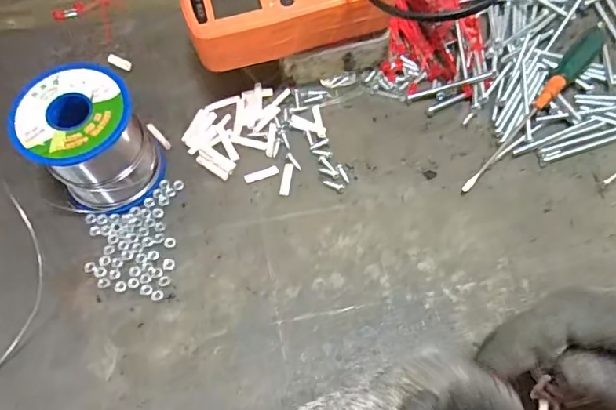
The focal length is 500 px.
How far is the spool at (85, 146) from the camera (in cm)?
30.2
